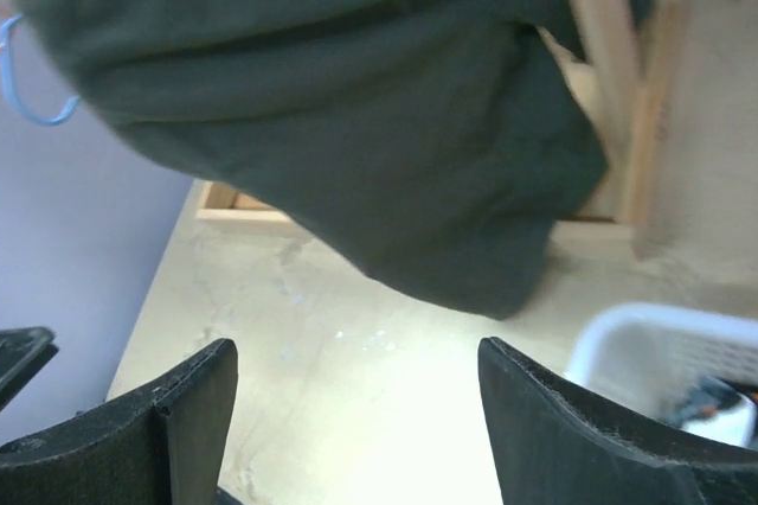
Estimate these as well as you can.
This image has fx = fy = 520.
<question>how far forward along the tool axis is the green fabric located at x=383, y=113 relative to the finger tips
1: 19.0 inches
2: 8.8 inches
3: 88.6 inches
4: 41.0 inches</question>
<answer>2</answer>
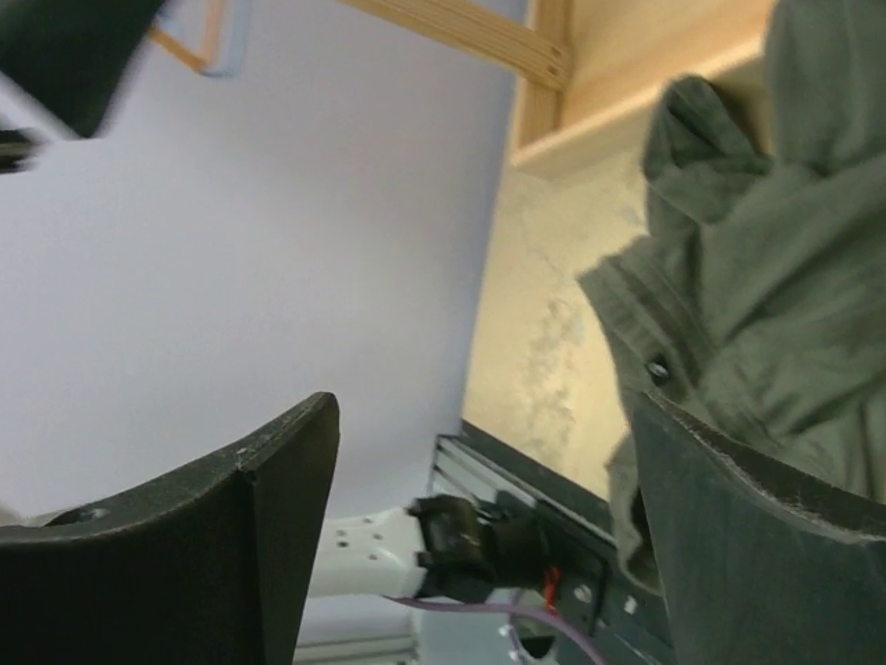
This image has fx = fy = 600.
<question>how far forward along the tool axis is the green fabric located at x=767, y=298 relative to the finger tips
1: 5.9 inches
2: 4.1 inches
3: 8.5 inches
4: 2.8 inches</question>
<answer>1</answer>
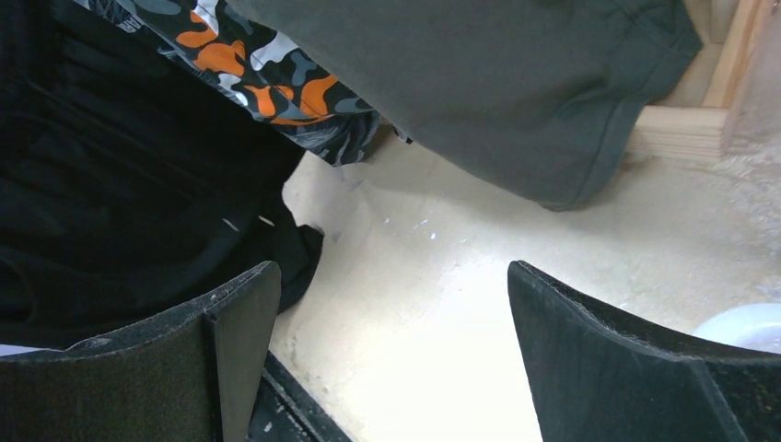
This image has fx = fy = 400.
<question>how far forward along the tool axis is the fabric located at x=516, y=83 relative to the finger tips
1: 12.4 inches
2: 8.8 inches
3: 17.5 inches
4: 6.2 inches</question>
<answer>4</answer>
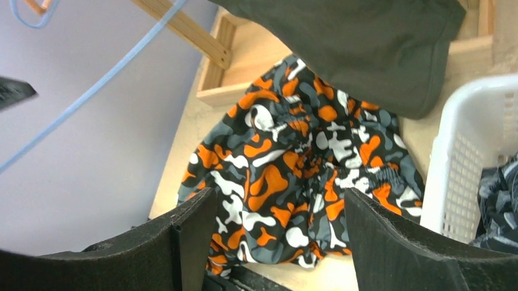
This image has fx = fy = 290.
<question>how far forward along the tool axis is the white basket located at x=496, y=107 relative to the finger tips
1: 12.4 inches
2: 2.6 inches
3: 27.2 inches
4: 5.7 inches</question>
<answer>4</answer>
